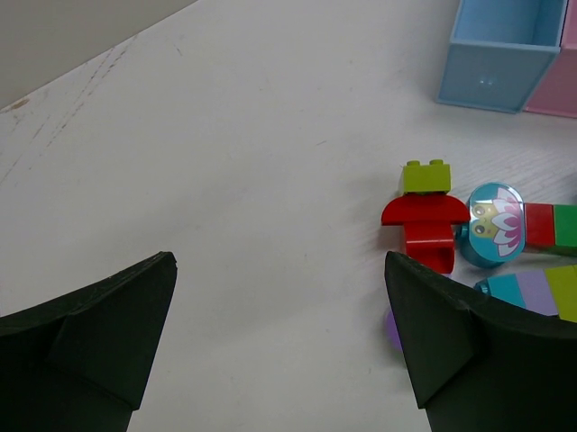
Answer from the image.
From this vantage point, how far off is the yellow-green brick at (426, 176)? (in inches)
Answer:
It's 9.7 in away.
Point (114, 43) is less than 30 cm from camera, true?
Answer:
No
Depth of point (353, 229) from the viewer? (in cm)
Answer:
It's about 32.0 cm away.
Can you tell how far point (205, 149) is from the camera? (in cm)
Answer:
It's roughly 38.3 cm from the lens.
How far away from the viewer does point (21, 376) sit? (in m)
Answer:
That's 0.067 m.
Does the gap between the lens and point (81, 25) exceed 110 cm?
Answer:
No
